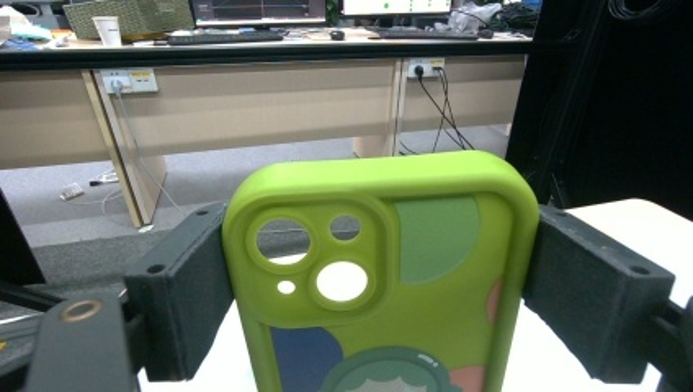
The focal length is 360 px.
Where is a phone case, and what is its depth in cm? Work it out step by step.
Location: (378, 314)
Edges: (229, 271), (525, 271)
Size in pixels = 525 − 229 = 296 px
True size ≈ 7.6 cm
Distance from the camera = focal length × true size ÷ size in pixels = 360 × 7.6 ÷ 296 = 9.2 cm
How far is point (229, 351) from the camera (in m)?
0.318
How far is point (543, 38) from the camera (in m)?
1.175
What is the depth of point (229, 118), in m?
1.523
